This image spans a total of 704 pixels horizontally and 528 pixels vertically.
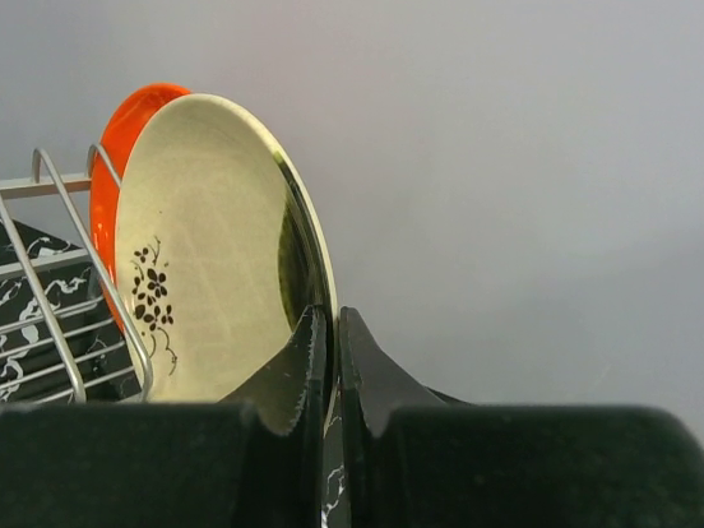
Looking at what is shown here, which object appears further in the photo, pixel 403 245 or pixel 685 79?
pixel 403 245

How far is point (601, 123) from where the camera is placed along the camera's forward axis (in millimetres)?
345

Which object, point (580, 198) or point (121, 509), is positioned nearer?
point (121, 509)

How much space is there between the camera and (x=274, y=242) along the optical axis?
0.167 m

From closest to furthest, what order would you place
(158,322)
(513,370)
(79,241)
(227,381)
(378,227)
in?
(227,381) → (158,322) → (378,227) → (79,241) → (513,370)

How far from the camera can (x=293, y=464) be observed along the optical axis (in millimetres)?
47

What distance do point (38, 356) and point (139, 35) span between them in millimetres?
277

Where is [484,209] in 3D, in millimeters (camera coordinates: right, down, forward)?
(107, -44, 408)

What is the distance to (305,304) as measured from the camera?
158mm

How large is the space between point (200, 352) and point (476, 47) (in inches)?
9.93

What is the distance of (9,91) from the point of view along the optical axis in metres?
0.381

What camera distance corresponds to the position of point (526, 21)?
30.5cm

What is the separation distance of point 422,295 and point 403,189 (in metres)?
0.126

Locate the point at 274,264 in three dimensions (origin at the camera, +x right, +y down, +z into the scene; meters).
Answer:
(-0.026, 0.000, 0.170)

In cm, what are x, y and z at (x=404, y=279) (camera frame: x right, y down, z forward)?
(5.0, 1.5, 47.5)

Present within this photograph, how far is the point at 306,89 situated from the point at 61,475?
1.149 ft

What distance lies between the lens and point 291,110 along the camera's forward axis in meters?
0.365

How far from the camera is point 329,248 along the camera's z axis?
0.457 metres

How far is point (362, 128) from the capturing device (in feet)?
1.211

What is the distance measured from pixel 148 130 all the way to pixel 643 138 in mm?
327

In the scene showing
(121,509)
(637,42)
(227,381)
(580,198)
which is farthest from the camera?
(580,198)

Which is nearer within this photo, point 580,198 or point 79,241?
point 580,198

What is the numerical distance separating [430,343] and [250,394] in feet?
1.536
